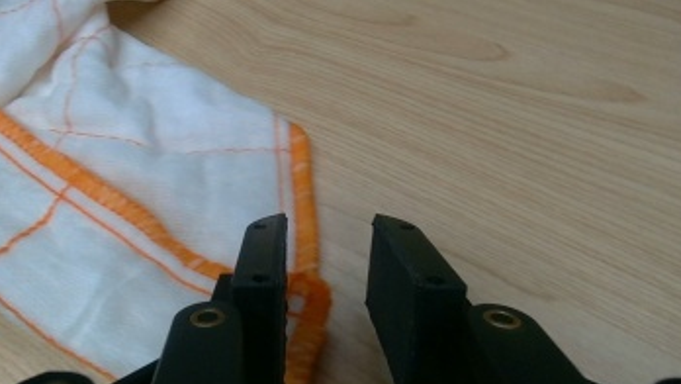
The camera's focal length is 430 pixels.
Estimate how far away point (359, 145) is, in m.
0.155
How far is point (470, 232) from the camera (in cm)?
13.5
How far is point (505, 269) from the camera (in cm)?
12.9
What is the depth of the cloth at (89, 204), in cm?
15.5
